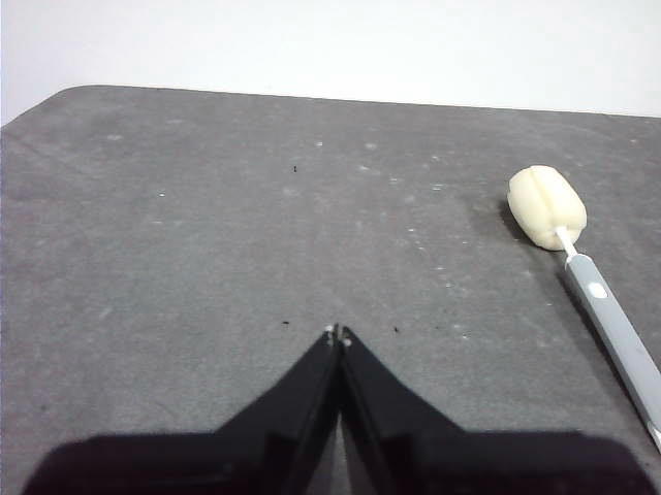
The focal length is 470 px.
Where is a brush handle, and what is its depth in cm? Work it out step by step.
Pixel: (638, 371)
Endpoints: (611, 355), (640, 340)
Apparent size = √((640 - 611)² + (355 - 340)²) = 33 px
Actual size ≈ 2.1 cm
Distance = focal length × actual size / apparent size = 470 × 2.1 / 33 = 29.9 cm
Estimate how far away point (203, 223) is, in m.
0.397
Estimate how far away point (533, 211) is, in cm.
39.8
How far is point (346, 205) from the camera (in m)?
0.443
